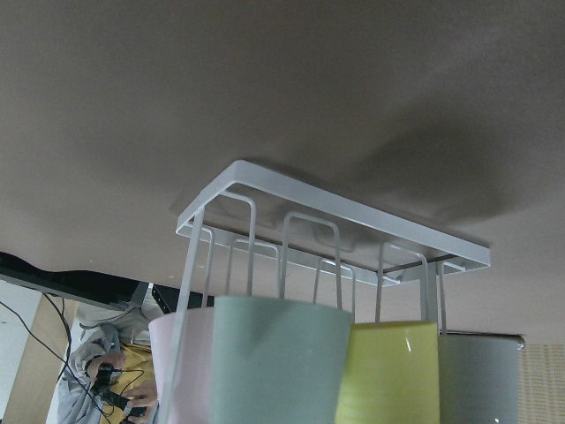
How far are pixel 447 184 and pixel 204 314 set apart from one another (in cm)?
17.9

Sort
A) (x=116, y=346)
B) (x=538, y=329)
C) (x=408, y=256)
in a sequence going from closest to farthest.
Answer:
(x=408, y=256)
(x=538, y=329)
(x=116, y=346)

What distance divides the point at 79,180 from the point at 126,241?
146mm

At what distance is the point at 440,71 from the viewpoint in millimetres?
160

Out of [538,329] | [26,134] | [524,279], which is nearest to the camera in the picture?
[26,134]

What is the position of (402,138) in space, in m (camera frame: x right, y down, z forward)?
(0.059, -0.038, 0.203)

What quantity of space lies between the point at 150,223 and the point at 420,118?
0.868 ft

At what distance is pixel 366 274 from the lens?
429 millimetres

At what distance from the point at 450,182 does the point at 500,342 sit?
0.367 ft

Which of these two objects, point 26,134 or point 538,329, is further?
point 538,329

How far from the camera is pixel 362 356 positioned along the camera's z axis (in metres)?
0.23

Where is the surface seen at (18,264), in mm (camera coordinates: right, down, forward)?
(-373, 71, 576)

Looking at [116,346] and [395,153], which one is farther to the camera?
[116,346]

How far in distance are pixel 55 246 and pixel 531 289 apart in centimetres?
53.3

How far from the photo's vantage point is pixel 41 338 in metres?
1.05

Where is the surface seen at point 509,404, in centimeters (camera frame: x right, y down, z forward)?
(14.2, 11.9, 25.5)

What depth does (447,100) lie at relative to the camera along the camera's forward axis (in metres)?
0.17

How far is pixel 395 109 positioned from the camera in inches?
7.24

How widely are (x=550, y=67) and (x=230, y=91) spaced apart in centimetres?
12.7

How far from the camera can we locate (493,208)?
0.26 m

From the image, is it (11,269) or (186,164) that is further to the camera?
(11,269)

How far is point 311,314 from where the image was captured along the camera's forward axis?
19.2cm

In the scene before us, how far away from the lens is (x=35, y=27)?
0.535 feet
